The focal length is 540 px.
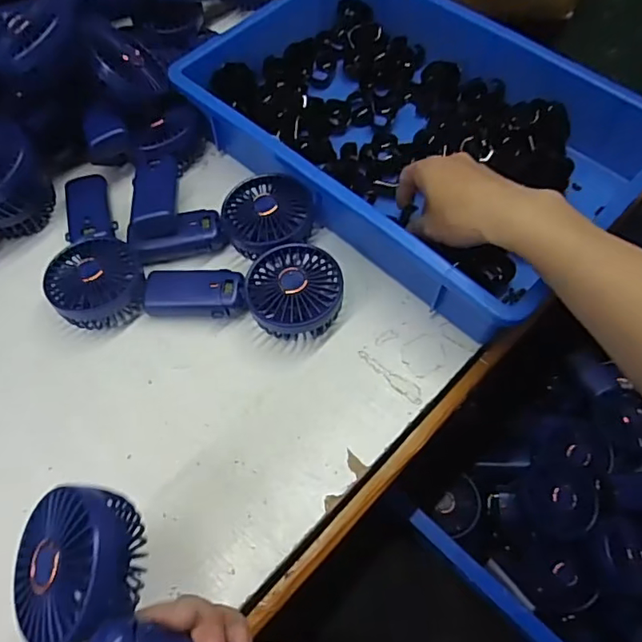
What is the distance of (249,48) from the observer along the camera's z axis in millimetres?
612

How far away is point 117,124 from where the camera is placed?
1.802ft

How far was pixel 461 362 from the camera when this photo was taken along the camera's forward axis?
1.620 feet

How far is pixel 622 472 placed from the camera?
0.744 m

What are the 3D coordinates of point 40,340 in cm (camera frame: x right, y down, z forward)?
(-27.0, 1.9, 50.6)

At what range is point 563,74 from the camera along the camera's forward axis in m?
0.583

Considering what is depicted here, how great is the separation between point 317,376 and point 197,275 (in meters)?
0.147

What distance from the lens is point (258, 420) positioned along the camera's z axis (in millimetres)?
466

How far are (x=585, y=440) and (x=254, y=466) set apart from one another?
47.7 cm

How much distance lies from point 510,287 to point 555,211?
0.479 ft

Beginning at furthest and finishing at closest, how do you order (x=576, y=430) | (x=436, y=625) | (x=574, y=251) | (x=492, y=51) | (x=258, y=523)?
(x=576, y=430), (x=492, y=51), (x=436, y=625), (x=258, y=523), (x=574, y=251)

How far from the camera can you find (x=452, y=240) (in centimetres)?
45.0

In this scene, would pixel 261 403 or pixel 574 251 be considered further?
pixel 261 403

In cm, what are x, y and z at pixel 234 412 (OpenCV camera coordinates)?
(-7.6, 8.0, 46.8)

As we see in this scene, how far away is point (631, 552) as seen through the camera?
24.22 inches

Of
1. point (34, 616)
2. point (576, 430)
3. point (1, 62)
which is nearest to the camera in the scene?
point (34, 616)

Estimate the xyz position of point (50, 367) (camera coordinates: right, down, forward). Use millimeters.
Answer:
(-253, 44, 492)

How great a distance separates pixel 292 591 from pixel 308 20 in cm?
62.5

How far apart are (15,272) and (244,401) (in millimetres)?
283

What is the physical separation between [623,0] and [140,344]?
80.1 centimetres

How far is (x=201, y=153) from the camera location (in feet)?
2.031

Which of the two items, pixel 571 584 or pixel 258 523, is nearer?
pixel 258 523
